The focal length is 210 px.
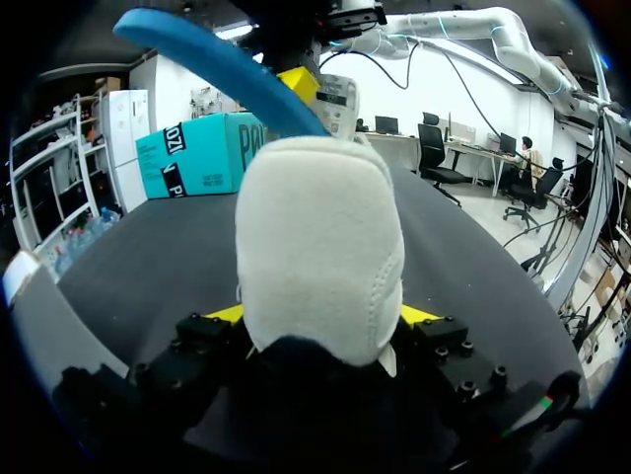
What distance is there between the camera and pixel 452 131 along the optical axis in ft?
8.527

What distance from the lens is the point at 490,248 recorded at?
0.682 feet

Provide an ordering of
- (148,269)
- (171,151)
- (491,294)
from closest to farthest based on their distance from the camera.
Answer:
1. (491,294)
2. (148,269)
3. (171,151)

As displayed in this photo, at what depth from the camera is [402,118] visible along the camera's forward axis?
2.679 metres

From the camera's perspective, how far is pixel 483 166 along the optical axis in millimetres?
2856

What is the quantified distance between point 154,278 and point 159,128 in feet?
11.620

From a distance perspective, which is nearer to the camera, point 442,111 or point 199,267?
point 199,267

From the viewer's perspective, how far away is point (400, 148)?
307.0cm

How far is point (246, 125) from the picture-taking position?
1.268 feet

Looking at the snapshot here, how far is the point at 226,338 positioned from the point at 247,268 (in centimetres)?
3.3

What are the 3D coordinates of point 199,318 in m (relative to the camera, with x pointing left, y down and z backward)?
(0.052, 0.037, -0.073)

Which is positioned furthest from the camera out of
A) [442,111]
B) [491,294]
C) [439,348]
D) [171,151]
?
[442,111]

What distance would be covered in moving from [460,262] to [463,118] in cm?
383.9

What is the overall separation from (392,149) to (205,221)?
3396 millimetres

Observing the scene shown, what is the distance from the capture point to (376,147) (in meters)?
3.049

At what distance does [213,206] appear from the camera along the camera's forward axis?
32.3cm

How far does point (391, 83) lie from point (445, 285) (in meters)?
3.381

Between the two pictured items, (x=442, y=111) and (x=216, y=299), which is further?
(x=442, y=111)

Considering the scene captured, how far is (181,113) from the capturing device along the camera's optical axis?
253.4 centimetres

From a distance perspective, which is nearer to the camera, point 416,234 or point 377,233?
point 377,233

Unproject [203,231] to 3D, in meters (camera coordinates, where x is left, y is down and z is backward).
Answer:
(0.158, -0.001, -0.250)

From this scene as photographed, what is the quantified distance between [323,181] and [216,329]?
66mm

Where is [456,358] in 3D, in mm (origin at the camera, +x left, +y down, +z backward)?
(-47, 43, -49)
